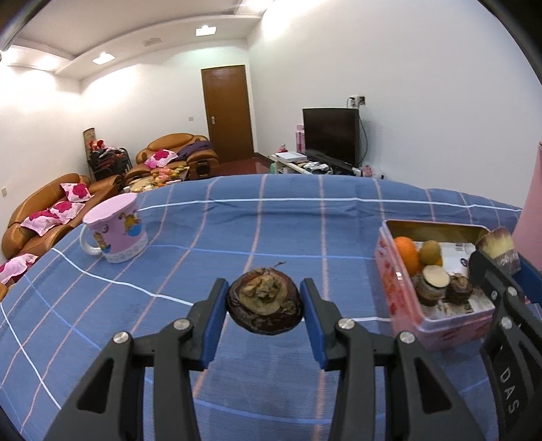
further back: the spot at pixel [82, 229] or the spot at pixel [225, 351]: the spot at pixel [82, 229]
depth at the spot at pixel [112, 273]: 9.3 in
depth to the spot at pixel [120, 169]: 118.1 in
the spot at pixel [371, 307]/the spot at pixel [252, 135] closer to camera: the spot at pixel [371, 307]
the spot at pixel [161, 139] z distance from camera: 129.3 in
